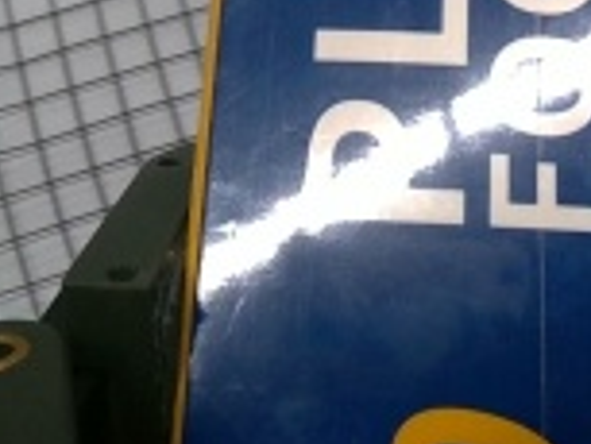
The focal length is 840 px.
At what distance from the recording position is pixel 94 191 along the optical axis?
25.4 cm

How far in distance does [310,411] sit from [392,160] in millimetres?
23

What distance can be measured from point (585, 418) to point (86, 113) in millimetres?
215

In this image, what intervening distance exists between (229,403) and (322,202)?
0.019 meters

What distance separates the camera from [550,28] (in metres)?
0.077

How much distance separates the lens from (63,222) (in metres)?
0.252

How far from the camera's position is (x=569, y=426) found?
70mm

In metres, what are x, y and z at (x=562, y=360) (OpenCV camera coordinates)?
(0.023, 0.012, 0.071)

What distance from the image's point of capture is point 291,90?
0.079m

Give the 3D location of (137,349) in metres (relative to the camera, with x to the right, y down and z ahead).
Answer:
(-0.013, 0.011, 0.074)

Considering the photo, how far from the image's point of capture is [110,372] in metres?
0.075

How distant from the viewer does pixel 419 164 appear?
7.6 centimetres

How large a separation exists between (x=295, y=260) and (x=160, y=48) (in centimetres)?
20.1

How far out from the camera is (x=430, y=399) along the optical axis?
0.072 m

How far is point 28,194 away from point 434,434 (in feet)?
0.676

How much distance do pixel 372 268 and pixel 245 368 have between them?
14mm

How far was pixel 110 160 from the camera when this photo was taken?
0.256 metres

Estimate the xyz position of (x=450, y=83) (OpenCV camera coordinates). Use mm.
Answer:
(15, -13, 77)
